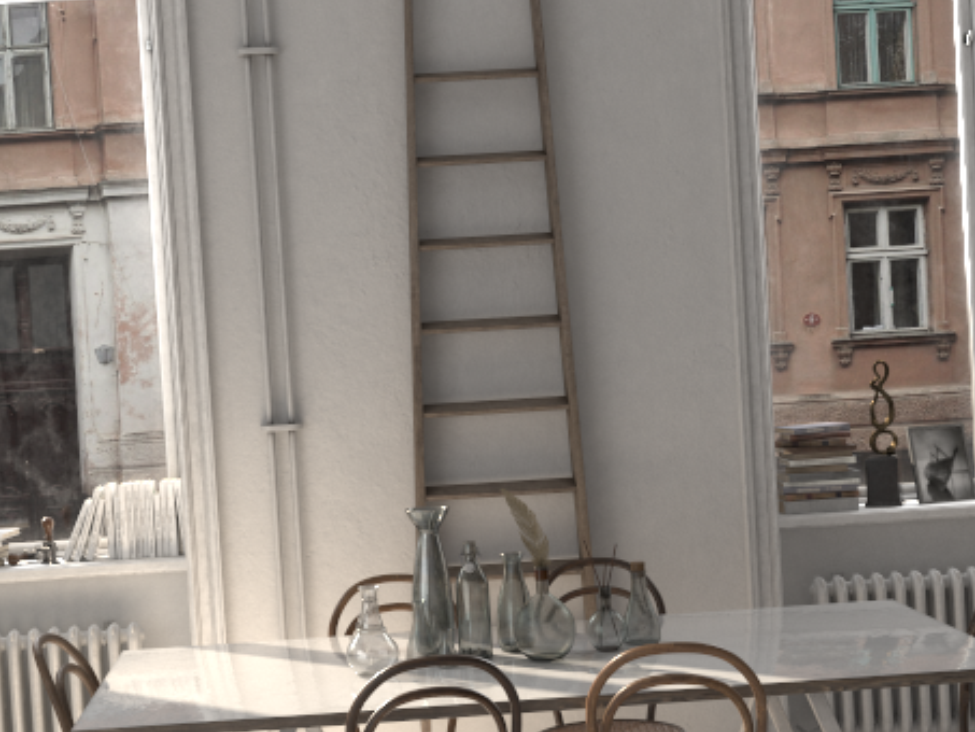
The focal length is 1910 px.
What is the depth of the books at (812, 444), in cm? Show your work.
Edge pixels: (776, 446), (849, 441)
Physical size ≈ 24.4 cm
Apparent size = sqrt((849 - 776)^2 + (446 - 441)^2) = 73 px
Depth = focal length * physical size / apparent size = 1910 * 24.4 / 73 = 638.4 cm
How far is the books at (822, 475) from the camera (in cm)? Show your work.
Edge pixels: (776, 474), (859, 475)
Physical size ≈ 27.7 cm
Apparent size = sqrt((859 - 776)^2 + (475 - 474)^2) = 83 px
Depth = focal length * physical size / apparent size = 1910 * 27.7 / 83 = 637.4 cm
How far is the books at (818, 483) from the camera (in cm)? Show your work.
Edge pixels: (776, 484), (859, 483)
Physical size ≈ 27.7 cm
Apparent size = sqrt((859 - 776)^2 + (484 - 483)^2) = 83 px
Depth = focal length * physical size / apparent size = 1910 * 27.7 / 83 = 637.4 cm
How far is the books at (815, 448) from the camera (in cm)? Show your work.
Edge pixels: (775, 448), (856, 448)
Physical size ≈ 27.2 cm
Apparent size = 856 - 775 = 81 px
Depth = focal length * physical size / apparent size = 1910 * 27.2 / 81 = 641.4 cm
